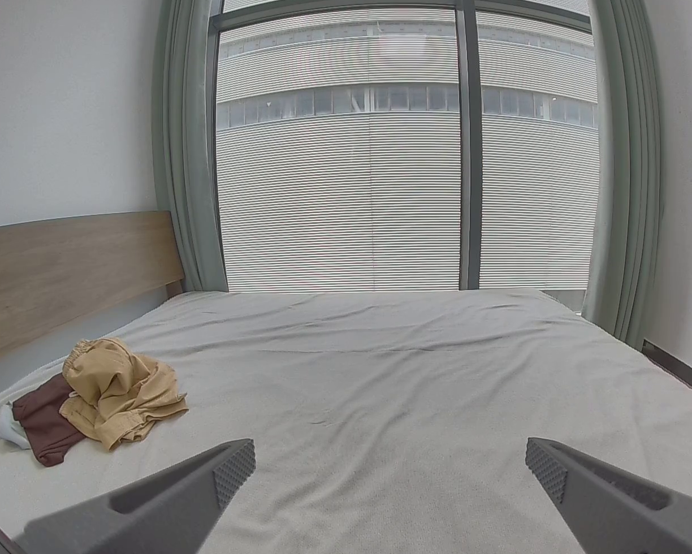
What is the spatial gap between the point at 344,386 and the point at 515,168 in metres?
1.359

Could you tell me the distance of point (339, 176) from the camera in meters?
1.542

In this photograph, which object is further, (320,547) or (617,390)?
(617,390)

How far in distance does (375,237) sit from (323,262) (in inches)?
12.51

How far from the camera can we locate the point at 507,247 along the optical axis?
1.383m

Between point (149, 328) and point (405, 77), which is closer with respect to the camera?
point (149, 328)

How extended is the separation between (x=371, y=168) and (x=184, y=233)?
1.080 meters

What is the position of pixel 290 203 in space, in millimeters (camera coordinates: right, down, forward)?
(-306, -404, 1600)

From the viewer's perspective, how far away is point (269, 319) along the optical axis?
113.2 cm

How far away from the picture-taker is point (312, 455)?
44.9 centimetres

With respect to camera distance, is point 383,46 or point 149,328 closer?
point 149,328

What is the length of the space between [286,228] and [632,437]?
1645 millimetres

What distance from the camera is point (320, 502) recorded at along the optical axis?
1.155 feet

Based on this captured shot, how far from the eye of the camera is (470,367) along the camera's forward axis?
0.678 m

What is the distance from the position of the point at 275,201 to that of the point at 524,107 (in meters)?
1.431

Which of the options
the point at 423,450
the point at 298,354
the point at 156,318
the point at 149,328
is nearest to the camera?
the point at 423,450

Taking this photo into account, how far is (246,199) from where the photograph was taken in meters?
1.628

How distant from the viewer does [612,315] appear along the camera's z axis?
119.6cm

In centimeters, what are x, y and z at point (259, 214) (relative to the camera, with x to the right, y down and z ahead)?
(-48.8, -35.1, 163.3)

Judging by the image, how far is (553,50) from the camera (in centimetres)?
114.1

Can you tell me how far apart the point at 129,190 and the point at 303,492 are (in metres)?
1.632

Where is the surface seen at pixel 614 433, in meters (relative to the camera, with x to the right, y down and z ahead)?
(0.477, 0.281, 0.348)

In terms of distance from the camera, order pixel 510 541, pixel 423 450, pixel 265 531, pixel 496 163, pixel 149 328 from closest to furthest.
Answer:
1. pixel 510 541
2. pixel 265 531
3. pixel 423 450
4. pixel 149 328
5. pixel 496 163
